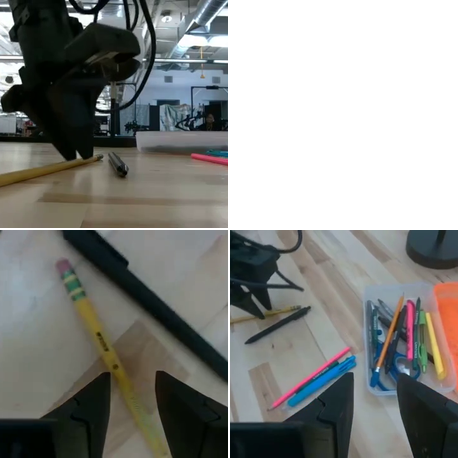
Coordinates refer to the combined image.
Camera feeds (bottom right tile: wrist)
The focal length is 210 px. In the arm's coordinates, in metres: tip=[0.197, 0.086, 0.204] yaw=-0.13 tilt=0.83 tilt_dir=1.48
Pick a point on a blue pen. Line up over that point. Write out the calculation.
Blue pen: at (325, 379)
Spot straight below the gripper: (370, 426)
Gap right in the picture: about -0.073 m
Gap up in the picture: about 0.072 m
Picture right, in the arm's axes = (cos(yaw), sin(yaw)) = (cos(-0.13), sin(-0.13)) = (0.992, -0.130)
Picture up, in the arm's axes = (-sin(yaw), cos(yaw)) = (0.130, 0.992)
Move = gap right * picture right + gap up * picture up = -0.073 * (0.992, -0.130) + 0.072 * (0.130, 0.992) = (-0.063, 0.081) m
New position = tip + move = (0.197, 0.086) + (-0.063, 0.081) = (0.134, 0.167) m
Length of the move = sqrt((-0.063)^2 + 0.081^2) = 0.103 m
Lined up to begin with (within 0.02 m)? 0.103 >= 0.02, so no
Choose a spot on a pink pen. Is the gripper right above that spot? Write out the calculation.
Pink pen: at (311, 377)
Spot straight below the gripper: (370, 426)
Gap right in the picture: about -0.098 m
Gap up in the picture: about 0.079 m
Picture right, in the arm's axes = (cos(yaw), sin(yaw)) = (cos(-0.13), sin(-0.13)) = (0.992, -0.130)
Picture up, in the arm's axes = (-sin(yaw), cos(yaw)) = (0.130, 0.992)
Move = gap right * picture right + gap up * picture up = -0.098 * (0.992, -0.130) + 0.079 * (0.130, 0.992) = (-0.087, 0.091) m
New position = tip + move = (0.197, 0.086) + (-0.087, 0.091) = (0.110, 0.177) m
Length of the move = sqrt((-0.087)^2 + 0.091^2) = 0.126 m
Lined up (within 0.02 m)? 0.126 >= 0.02, so no
